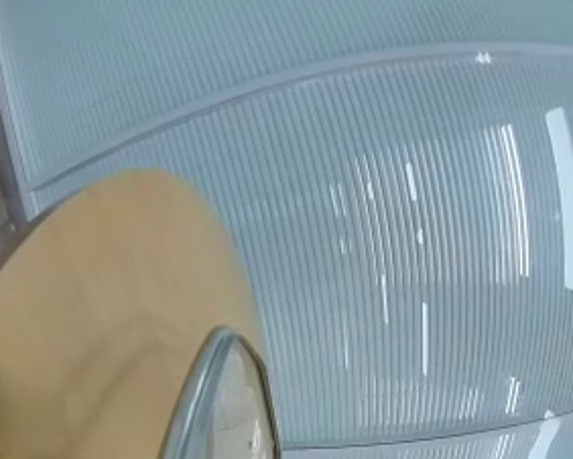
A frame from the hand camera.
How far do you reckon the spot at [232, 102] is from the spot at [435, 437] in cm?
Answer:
Best guess: 113.4 centimeters.
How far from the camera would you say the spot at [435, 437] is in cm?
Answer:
The depth is 84.6 centimeters.
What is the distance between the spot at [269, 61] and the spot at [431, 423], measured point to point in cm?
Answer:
Close to 111.7 centimeters.
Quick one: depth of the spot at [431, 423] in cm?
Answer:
About 85.4 centimeters from the camera.
